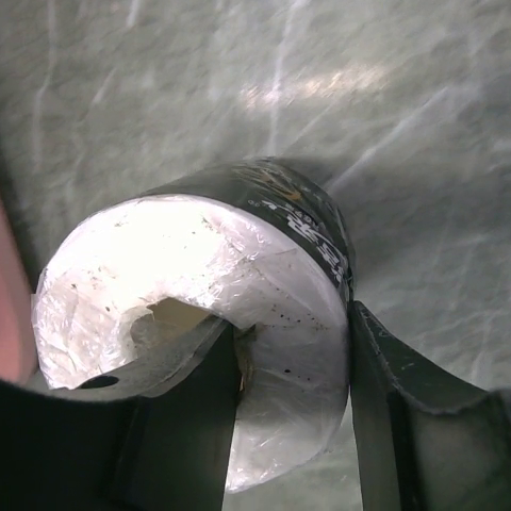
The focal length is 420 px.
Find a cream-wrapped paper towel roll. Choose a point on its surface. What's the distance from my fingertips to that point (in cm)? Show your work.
Where the fingertips would meet: pixel (297, 307), depth ≈ 14.9 cm
Cream-wrapped paper towel roll: pixel (243, 242), depth ≈ 11.0 cm
Ahead = object depth - fingertip depth = 11.0 - 14.9 = -3.9 cm
Right of the fingertips ≈ -1.3 cm
Down from the fingertips ≈ -2.2 cm
Total distance = √(ahead² + right² + down²) = √((-3.9)² + (-1.3)² + (-2.2)²) = 4.7 cm
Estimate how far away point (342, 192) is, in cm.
20.9
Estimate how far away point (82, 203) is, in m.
0.245
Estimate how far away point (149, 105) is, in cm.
21.5
